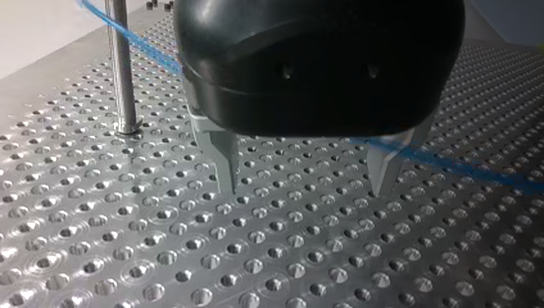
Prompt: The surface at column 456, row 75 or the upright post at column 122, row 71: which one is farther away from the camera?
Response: The surface at column 456, row 75, by depth.

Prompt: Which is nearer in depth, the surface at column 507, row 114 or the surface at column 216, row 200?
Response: Should be the surface at column 216, row 200.

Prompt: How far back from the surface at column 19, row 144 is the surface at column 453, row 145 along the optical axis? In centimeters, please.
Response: Approximately 6.6 centimeters.

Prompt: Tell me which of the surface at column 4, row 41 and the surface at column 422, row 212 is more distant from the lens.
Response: the surface at column 4, row 41

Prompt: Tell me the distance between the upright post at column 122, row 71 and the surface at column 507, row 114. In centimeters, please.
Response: I get 35.5 centimeters.

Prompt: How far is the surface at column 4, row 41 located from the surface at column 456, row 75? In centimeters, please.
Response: 110.6 centimeters or so.

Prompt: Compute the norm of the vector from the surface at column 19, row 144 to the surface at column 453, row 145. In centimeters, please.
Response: Around 31.5 centimeters.

